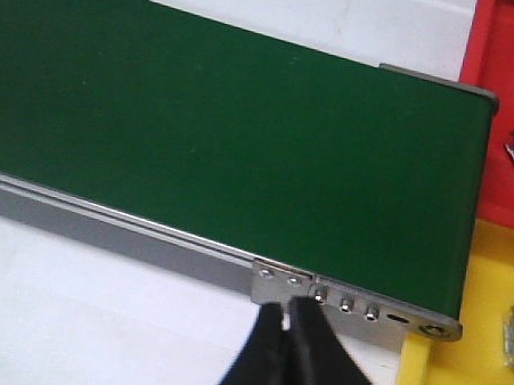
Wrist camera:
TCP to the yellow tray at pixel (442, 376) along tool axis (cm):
18
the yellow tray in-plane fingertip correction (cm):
right: 9, then down: 15
